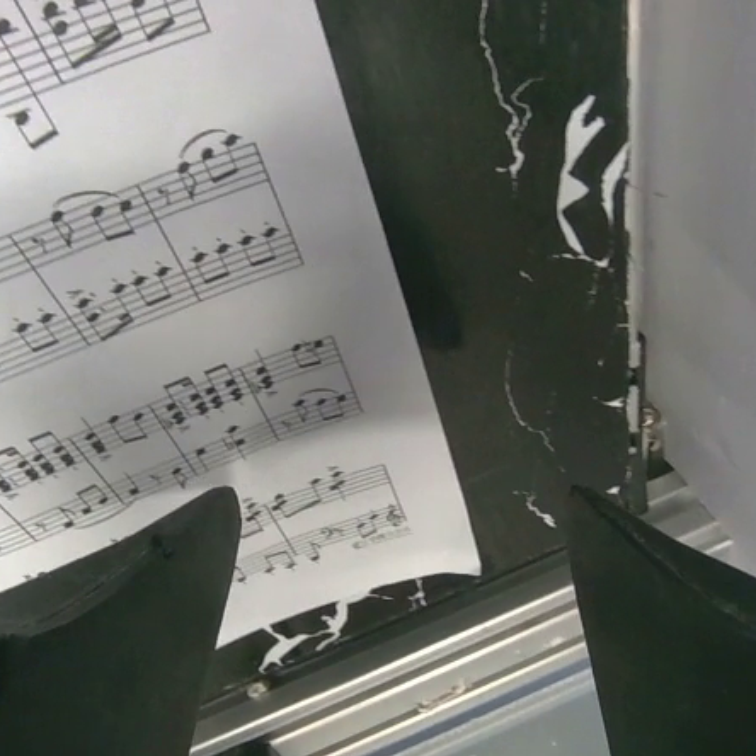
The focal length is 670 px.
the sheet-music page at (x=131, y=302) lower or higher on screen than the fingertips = higher
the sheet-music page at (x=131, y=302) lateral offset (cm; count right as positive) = -5
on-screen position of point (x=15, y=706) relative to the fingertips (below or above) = below
